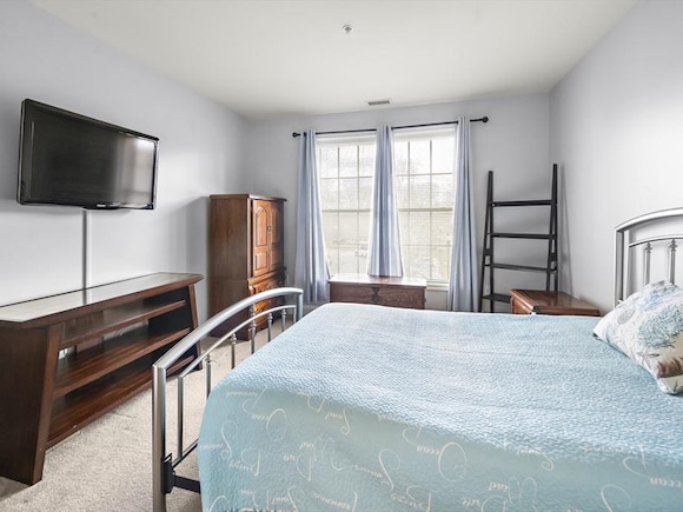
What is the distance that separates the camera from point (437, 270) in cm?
423

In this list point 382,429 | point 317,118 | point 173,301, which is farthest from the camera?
point 317,118

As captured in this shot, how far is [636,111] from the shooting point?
7.55 ft

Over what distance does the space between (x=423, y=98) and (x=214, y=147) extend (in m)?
2.33

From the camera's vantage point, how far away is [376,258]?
13.8 feet

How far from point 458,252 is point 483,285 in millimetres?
455

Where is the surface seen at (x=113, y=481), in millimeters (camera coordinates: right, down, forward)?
(-1099, 1089, 1730)

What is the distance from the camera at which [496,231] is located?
4001 millimetres

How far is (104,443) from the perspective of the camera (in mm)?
2032

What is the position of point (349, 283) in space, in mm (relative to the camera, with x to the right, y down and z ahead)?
(76, 280, 3795)

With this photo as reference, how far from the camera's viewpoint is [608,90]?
264 centimetres

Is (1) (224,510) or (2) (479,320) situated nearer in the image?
(1) (224,510)

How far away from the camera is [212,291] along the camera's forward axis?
12.8ft

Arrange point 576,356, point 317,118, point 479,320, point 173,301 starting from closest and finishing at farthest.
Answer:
point 576,356, point 479,320, point 173,301, point 317,118

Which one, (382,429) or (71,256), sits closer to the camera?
(382,429)

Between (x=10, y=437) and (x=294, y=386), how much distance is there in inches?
67.4

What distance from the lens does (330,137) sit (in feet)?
14.3

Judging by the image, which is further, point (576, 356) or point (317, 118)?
point (317, 118)

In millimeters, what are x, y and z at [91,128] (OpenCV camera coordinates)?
(-1643, -835, 2349)

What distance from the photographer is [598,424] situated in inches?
39.3

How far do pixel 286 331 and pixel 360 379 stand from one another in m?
0.61

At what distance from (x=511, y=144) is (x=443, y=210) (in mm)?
962

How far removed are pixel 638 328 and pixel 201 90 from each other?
3892 mm
